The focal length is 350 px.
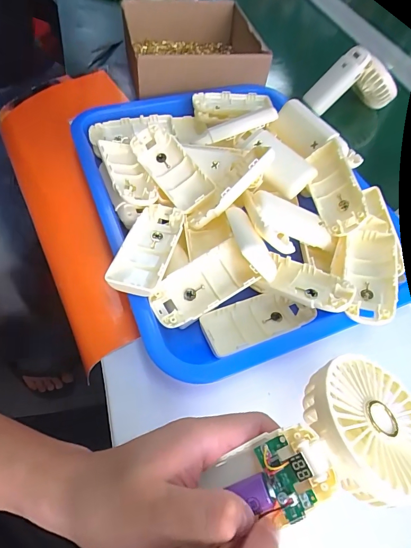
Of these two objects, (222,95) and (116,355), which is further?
(222,95)

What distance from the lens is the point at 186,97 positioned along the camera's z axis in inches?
18.97

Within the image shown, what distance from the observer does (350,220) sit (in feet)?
1.175

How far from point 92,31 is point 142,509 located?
2.634 ft

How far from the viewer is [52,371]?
949 mm

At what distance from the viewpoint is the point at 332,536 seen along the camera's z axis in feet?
0.862

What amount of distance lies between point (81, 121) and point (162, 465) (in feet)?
1.339

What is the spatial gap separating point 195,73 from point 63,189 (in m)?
0.257

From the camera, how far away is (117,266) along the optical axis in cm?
31.0

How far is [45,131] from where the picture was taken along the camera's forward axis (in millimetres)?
518

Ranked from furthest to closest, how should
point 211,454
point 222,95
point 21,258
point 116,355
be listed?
point 21,258 > point 222,95 > point 116,355 > point 211,454

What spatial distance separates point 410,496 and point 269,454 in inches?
3.06

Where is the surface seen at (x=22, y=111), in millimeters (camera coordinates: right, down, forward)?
(-272, -242, 528)

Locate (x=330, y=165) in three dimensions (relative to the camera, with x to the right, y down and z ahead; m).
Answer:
(0.136, -0.119, 0.387)

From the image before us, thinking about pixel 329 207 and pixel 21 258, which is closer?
pixel 329 207

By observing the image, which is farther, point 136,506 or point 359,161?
point 359,161

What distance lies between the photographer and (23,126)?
0.522 m

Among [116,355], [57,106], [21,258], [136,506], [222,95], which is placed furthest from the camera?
[21,258]

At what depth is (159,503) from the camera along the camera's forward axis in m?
0.179

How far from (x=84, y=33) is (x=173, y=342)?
0.684m

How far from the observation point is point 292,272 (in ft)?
1.116

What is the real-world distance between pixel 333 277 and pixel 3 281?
558 millimetres

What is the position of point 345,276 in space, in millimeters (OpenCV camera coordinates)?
(127, 2, 323)
